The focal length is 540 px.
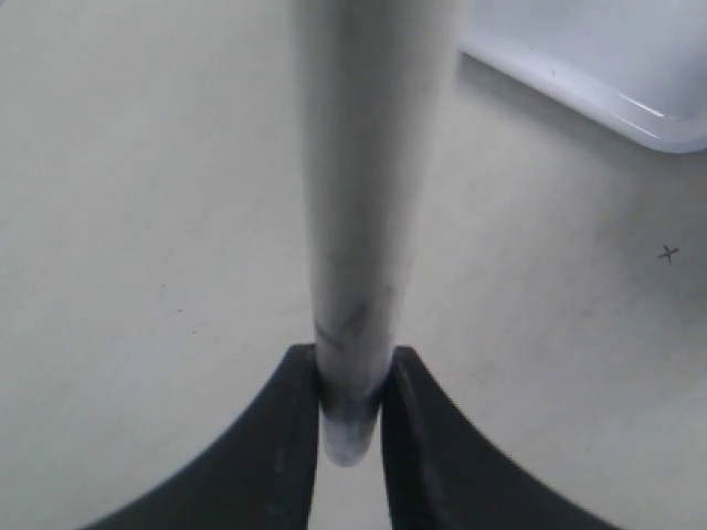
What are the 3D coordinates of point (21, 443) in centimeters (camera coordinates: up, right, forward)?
(-14.0, -22.7, 37.9)

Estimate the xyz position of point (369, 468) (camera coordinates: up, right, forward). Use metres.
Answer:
(-0.135, 0.011, 0.322)

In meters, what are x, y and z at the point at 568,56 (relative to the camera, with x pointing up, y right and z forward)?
(0.092, 0.109, 0.276)

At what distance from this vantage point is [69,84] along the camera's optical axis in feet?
1.135

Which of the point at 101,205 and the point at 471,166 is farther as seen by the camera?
the point at 101,205

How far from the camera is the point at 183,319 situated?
34.2 centimetres

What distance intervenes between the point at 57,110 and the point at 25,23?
5.9cm

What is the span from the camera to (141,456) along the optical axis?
35.7cm

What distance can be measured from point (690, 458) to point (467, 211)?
0.558 ft

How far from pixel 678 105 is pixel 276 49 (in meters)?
0.211

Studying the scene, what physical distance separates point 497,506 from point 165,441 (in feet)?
1.096

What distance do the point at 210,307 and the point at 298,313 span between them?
5.7cm

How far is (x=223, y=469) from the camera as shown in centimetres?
7.1

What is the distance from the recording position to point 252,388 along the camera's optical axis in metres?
0.335

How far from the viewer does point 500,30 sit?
28.1 cm

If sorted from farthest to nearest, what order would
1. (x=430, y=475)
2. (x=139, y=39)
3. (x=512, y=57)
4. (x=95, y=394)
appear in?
(x=95, y=394), (x=139, y=39), (x=512, y=57), (x=430, y=475)

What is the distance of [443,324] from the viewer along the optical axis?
0.305 metres

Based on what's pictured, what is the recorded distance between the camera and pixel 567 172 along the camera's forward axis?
0.283 m

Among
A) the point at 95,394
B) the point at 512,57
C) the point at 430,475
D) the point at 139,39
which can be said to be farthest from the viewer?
the point at 95,394

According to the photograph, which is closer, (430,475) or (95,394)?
(430,475)

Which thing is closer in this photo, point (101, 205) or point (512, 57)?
point (512, 57)

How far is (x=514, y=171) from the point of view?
0.948 ft

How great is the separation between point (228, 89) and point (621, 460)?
0.299 m
